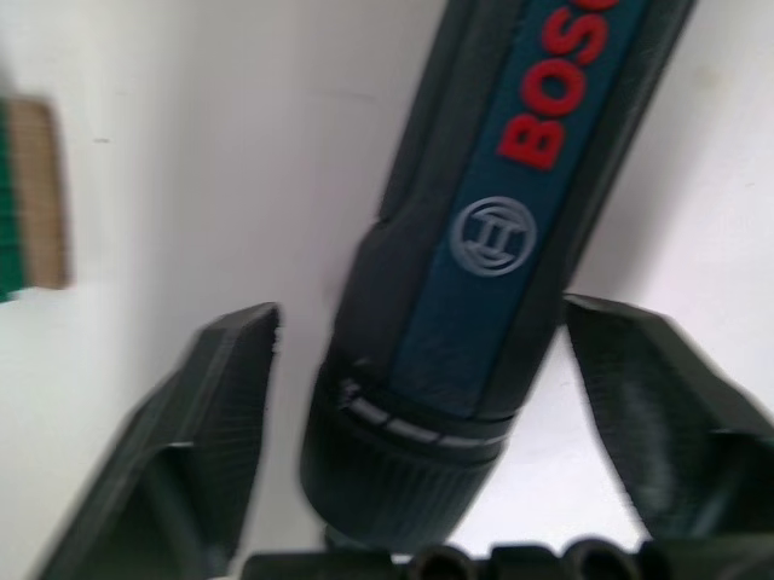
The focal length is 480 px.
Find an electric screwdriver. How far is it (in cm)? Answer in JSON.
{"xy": [536, 90], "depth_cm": 7.0}
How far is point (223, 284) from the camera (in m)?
0.106
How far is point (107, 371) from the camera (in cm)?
11.6
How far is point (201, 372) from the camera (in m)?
0.071
